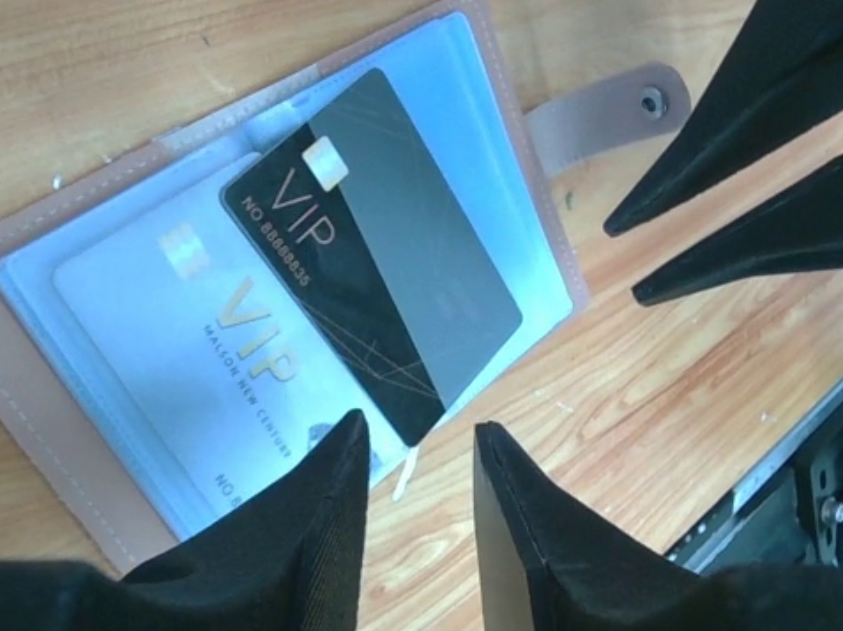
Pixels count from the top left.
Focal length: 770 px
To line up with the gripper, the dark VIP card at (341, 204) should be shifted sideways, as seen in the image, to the right.
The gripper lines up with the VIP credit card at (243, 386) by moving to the left.
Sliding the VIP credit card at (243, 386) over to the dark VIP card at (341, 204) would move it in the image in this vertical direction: up.
